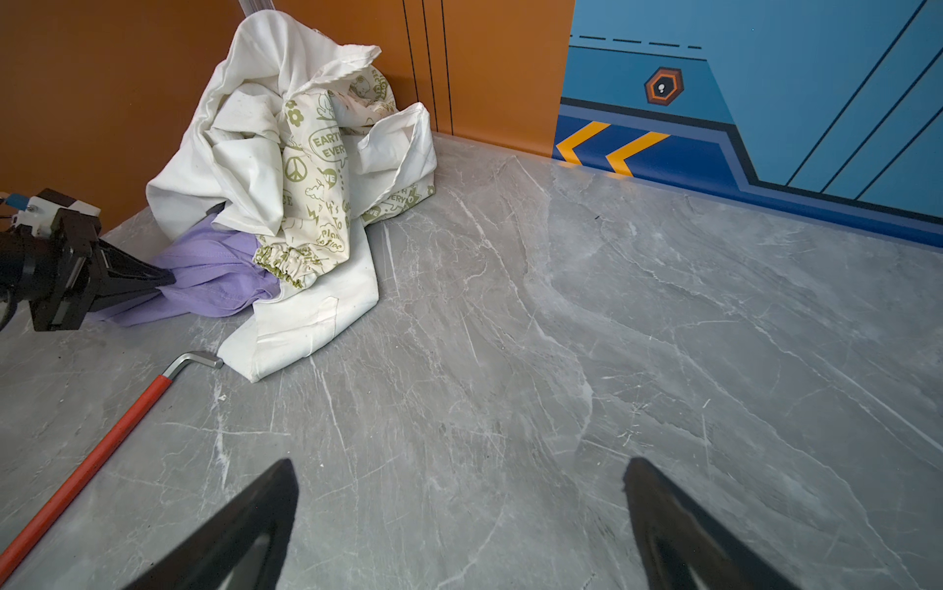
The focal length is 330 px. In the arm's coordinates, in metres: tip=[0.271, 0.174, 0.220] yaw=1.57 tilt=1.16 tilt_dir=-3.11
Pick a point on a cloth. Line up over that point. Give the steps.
Cloth: at (221, 281)
Going straight down, the gripper lands at: (480, 539)
Gap right in the picture ≈ -0.307 m
Gap up in the picture ≈ 0.247 m
Picture right, in the arm's axes = (cos(yaw), sin(yaw)) = (cos(1.57), sin(1.57)) = (0.001, 1.000)
Picture up, in the arm's axes = (-sin(yaw), cos(yaw)) = (-1.000, 0.001)
Move = gap right × picture right + gap up × picture up = -0.307 × (0.001, 1.000) + 0.247 × (-1.000, 0.001) = (-0.247, -0.307) m
New position = tip + move = (0.271, 0.174) + (-0.247, -0.307) = (0.024, -0.133) m
Length of the move = √((-0.247)² + (-0.307)²) = 0.394 m
Lined up before moving (within 0.02 m)? 0.394 ≥ 0.02, so no
